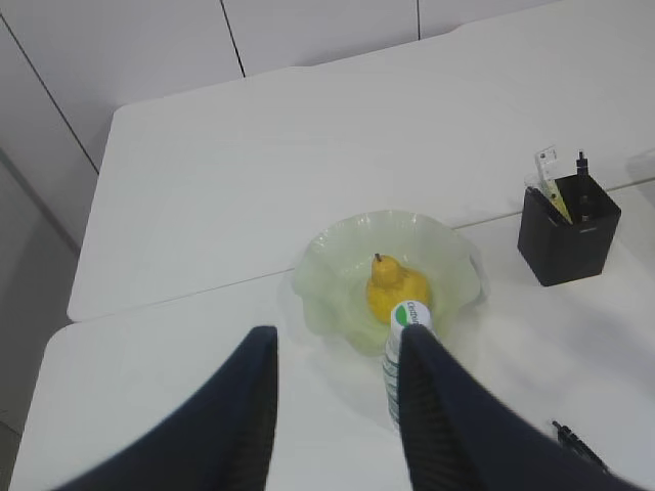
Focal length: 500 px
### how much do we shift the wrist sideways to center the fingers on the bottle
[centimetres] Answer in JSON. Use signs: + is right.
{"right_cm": 6.1}

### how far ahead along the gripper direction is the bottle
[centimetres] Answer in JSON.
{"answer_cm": 24.4}

